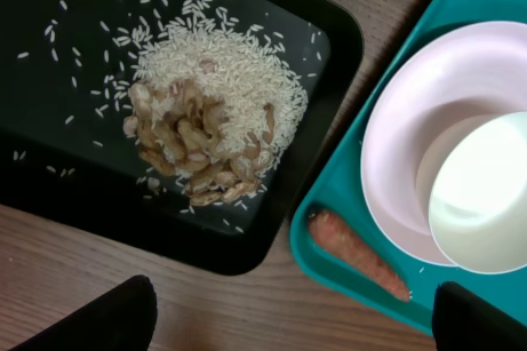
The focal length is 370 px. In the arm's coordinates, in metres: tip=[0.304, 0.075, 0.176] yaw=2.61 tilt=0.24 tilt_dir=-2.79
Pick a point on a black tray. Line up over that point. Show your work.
Black tray: pixel (4, 100)
Going straight down, the gripper lands at: (256, 149)
Offset right in the picture ~ -0.159 m
Offset up in the picture ~ 0.034 m
Picture right, in the arm's axes = (cos(yaw), sin(yaw)) = (cos(2.61), sin(2.61)) = (-0.862, 0.507)
Picture up, in the arm's axes = (-sin(yaw), cos(yaw)) = (-0.507, -0.862)
Move = offset right * picture right + offset up * picture up = -0.159 * (-0.862, 0.507) + 0.034 * (-0.507, -0.862) = (0.120, -0.110) m
New position = tip + move = (0.304, 0.075) + (0.120, -0.110) = (0.424, -0.035) m
Length of the move = sqrt(0.120**2 + (-0.110)**2) = 0.163 m
Lined up already (within 0.02 m)? 0.163 >= 0.02, so no
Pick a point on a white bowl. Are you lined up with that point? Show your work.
White bowl: pixel (512, 181)
Going straight down, the gripper lands at: (256, 149)
Offset right in the picture ~ 0.202 m
Offset up in the picture ~ -0.032 m
Picture right, in the arm's axes = (cos(yaw), sin(yaw)) = (cos(2.61), sin(2.61)) = (-0.862, 0.507)
Picture up, in the arm's axes = (-sin(yaw), cos(yaw)) = (-0.507, -0.862)
Move = offset right * picture right + offset up * picture up = 0.202 * (-0.862, 0.507) + (-0.032) * (-0.507, -0.862) = (-0.158, 0.130) m
New position = tip + move = (0.304, 0.075) + (-0.158, 0.130) = (0.146, 0.205) m
Length of the move = sqrt((-0.158)**2 + 0.130**2) = 0.205 m
Lined up (within 0.02 m)? 0.205 >= 0.02, so no
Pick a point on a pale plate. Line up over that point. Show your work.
Pale plate: pixel (496, 68)
Going straight down, the gripper lands at: (256, 149)
Offset right in the picture ~ 0.175 m
Offset up in the picture ~ 0.055 m
Picture right, in the arm's axes = (cos(yaw), sin(yaw)) = (cos(2.61), sin(2.61)) = (-0.862, 0.507)
Picture up, in the arm's axes = (-sin(yaw), cos(yaw)) = (-0.507, -0.862)
Move = offset right * picture right + offset up * picture up = 0.175 * (-0.862, 0.507) + 0.055 * (-0.507, -0.862) = (-0.179, 0.041) m
New position = tip + move = (0.304, 0.075) + (-0.179, 0.041) = (0.125, 0.116) m
Length of the move = sqrt((-0.179)**2 + 0.041**2) = 0.184 m
Lined up already (within 0.02 m)? 0.184 >= 0.02, so no
